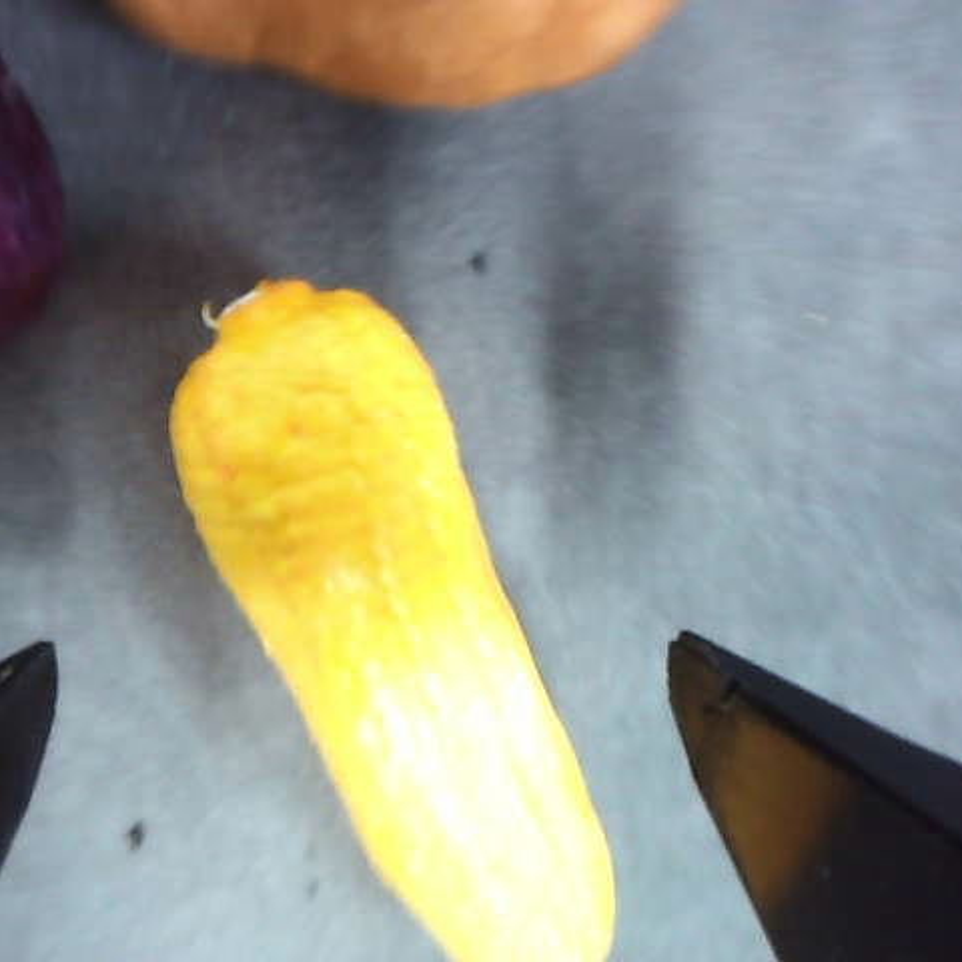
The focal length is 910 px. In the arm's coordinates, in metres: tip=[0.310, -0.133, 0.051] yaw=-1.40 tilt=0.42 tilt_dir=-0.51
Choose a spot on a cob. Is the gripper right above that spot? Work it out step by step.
Cob: at (371, 624)
Going straight down, the gripper lands at: (354, 657)
Error right in the picture ≈ 0.003 m
Error up in the picture ≈ 0.005 m
Picture right, in the arm's axes = (cos(yaw), sin(yaw)) = (cos(-1.40), sin(-1.40)) = (0.170, -0.985)
Picture up, in the arm's axes = (-sin(yaw), cos(yaw)) = (0.985, 0.170)
Move = error right × picture right + error up × picture up = 0.003 × (0.170, -0.985) + 0.005 × (0.985, 0.170) = (0.005, -0.002) m
New position = tip + move = (0.310, -0.133) + (0.005, -0.002) = (0.315, -0.135) m
Length of the move = √(0.005² + (-0.002)²) = 0.005 m
Lined up (within 0.02 m)? 0.005 < 0.02, so yes
